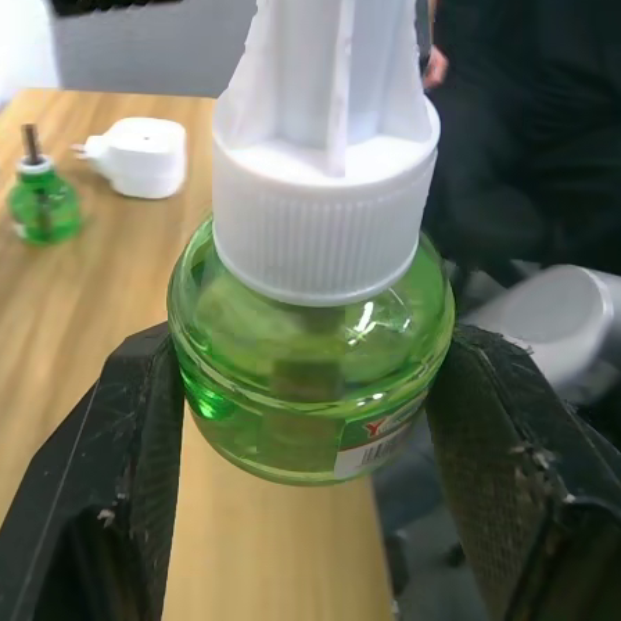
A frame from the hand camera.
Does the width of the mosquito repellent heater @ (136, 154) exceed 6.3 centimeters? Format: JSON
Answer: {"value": true}
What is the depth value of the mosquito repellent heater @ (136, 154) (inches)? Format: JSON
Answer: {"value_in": 16.0}
